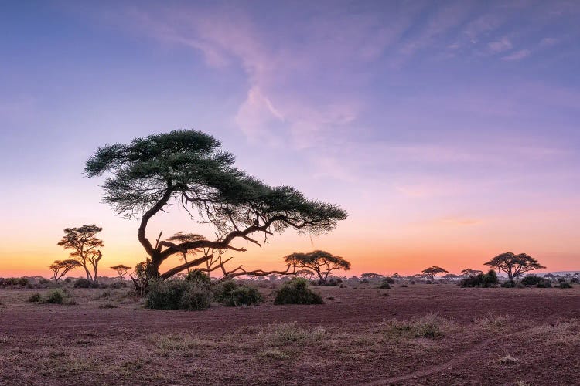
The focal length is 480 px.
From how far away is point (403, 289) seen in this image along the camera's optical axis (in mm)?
34594

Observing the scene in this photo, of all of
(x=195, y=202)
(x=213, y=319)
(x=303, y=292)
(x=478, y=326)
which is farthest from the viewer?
(x=195, y=202)

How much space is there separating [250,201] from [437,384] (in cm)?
1898

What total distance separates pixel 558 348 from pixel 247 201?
18.1 metres

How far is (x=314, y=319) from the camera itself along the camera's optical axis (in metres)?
13.0

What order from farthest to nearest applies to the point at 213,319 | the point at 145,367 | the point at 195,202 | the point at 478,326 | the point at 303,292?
the point at 195,202 > the point at 303,292 > the point at 213,319 > the point at 478,326 > the point at 145,367

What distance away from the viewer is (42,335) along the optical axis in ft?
33.0

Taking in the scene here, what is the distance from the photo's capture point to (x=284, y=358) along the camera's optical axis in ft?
26.4

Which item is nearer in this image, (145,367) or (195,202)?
(145,367)

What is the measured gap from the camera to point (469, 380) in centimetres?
675

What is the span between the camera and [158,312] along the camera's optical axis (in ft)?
52.3

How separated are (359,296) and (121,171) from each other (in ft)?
45.8

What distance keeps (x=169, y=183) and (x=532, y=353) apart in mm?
18082

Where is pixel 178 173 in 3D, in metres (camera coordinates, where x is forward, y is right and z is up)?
(22.58, -5.29, 0.93)

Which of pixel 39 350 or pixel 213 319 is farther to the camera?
pixel 213 319

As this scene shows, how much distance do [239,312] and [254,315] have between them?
1357mm

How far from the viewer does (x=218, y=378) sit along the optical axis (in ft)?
22.7

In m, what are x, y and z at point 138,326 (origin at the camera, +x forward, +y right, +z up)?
(11.66, -3.70, -3.28)

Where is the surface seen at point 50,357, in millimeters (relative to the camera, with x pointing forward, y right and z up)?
(7832, -3931, -2712)

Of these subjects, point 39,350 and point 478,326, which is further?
point 478,326

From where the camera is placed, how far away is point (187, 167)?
2269 cm

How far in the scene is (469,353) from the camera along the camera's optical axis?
329 inches

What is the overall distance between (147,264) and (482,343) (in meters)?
18.0
